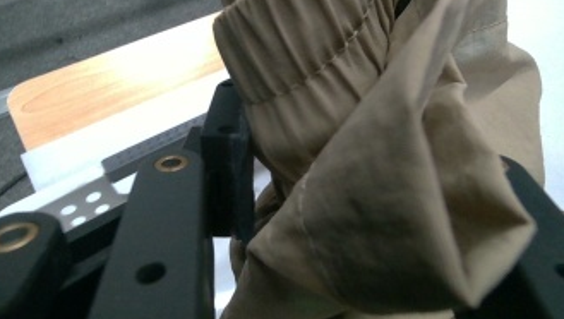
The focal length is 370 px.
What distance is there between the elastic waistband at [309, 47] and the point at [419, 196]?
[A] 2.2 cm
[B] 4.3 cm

B

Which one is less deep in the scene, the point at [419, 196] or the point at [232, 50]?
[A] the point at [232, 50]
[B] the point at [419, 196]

B

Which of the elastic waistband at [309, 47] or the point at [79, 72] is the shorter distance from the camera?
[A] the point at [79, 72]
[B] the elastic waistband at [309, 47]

B

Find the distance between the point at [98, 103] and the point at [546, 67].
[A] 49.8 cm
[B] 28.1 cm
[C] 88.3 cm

A

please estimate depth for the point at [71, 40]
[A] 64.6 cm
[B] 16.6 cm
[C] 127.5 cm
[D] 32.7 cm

C

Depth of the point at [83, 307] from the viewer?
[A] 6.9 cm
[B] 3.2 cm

A

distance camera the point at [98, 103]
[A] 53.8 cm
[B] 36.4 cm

B

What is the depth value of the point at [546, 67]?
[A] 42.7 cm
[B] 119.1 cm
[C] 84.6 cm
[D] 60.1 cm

A

